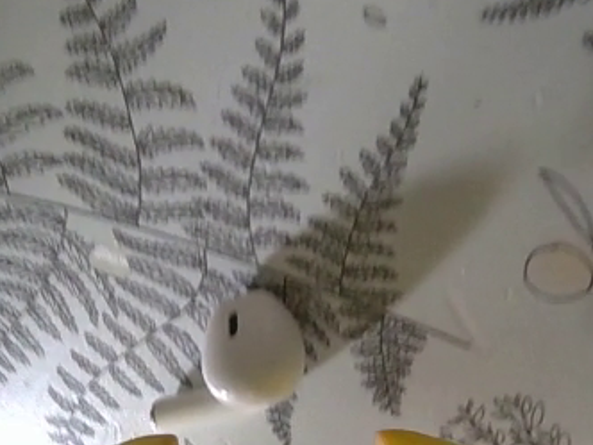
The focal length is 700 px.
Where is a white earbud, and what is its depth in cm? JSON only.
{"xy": [254, 340], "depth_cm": 9.9}
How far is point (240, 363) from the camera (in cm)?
9.8
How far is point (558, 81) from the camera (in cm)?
8.5
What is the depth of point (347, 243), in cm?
10.0
